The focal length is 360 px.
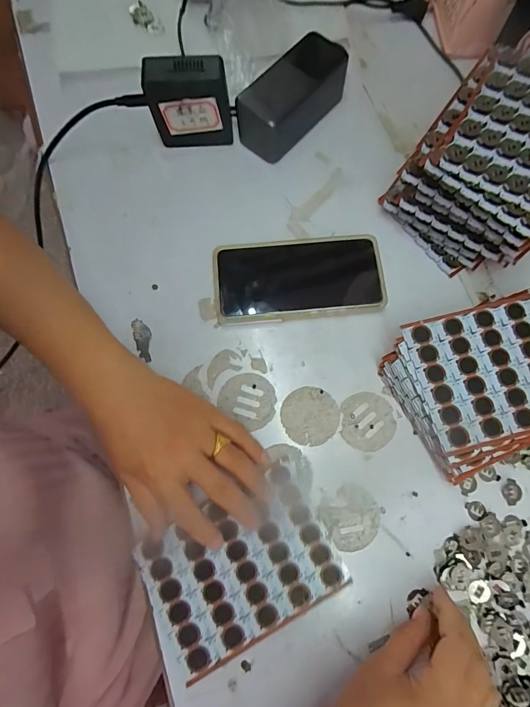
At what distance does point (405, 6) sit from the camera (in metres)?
0.467

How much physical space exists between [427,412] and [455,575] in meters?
0.137

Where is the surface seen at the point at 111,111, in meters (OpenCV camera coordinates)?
(-0.151, -0.242, 0.395)

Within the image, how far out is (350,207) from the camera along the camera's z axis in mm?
394

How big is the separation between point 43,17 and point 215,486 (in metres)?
0.605

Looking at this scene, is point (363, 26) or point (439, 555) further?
point (363, 26)

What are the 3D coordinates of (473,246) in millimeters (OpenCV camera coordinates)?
(204, -102, 338)

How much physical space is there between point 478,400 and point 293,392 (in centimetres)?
16.1

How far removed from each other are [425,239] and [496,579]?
0.325m

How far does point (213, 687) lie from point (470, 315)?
37.2 cm

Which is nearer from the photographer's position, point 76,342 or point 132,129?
point 76,342

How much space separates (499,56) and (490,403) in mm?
315

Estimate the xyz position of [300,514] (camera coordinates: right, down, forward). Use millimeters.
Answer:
(33, 140, 302)

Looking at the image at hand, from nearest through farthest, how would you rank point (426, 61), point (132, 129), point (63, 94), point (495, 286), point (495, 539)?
point (495, 539) → point (495, 286) → point (132, 129) → point (426, 61) → point (63, 94)

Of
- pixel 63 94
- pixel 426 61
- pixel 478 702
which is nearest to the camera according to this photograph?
pixel 478 702

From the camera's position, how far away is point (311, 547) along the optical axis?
0.295m

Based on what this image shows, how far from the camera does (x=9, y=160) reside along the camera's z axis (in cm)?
145.2

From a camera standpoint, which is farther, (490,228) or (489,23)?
(489,23)

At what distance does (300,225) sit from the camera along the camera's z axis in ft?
1.283

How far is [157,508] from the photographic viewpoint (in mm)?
305

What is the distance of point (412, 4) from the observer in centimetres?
46.6

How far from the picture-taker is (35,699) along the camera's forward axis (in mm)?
219

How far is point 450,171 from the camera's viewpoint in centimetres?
29.5
